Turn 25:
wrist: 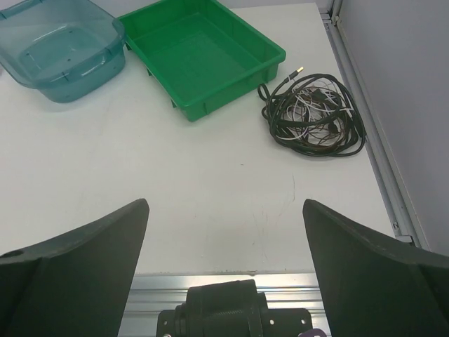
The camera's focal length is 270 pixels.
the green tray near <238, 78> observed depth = 535 mm
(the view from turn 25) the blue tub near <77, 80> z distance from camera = 563 mm
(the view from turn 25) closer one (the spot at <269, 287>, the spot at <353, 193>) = The spot at <269, 287>
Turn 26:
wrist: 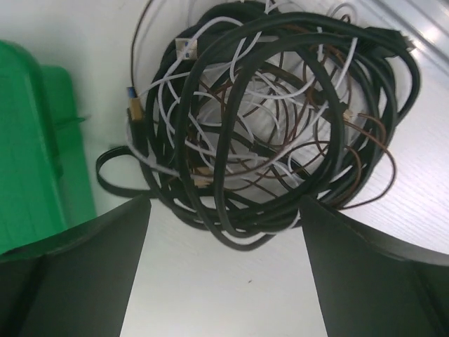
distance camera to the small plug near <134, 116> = 203 mm
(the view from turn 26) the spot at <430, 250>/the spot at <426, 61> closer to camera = The spot at <430, 250>
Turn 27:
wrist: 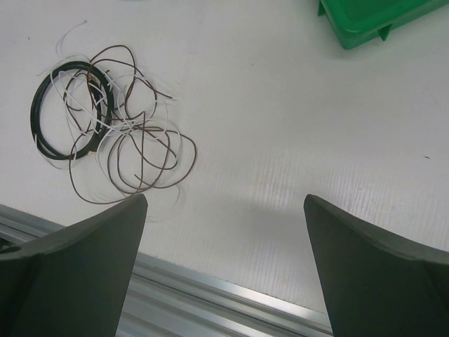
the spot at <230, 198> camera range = 324 mm
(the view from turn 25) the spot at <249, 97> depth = 613 mm
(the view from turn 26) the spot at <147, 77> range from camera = 220 mm
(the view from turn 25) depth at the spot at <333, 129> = 505 mm
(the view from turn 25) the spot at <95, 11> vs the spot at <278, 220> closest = The spot at <278, 220>
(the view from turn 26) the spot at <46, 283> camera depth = 66 mm
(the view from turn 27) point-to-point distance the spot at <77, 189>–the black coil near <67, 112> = 118 mm
